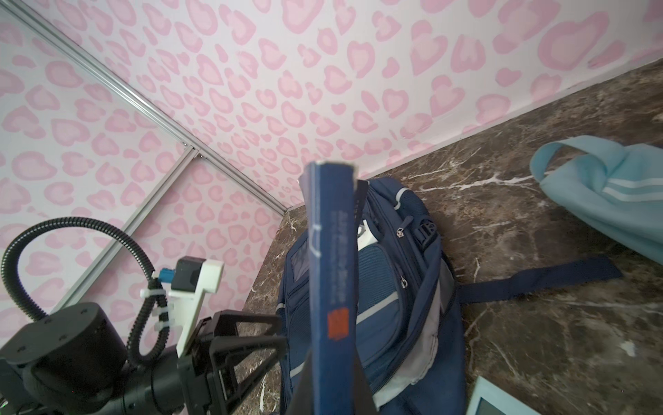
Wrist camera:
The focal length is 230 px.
Find the distance between the point at (301, 223) and the camera. 0.801 meters.
Checking: how far is the point at (164, 207) from my camera right now? 0.750 meters.
How far is it from the point at (246, 173) over to the point at (197, 176)? 0.168 meters.
What is the depth value of the point at (197, 176)? 0.831 meters.
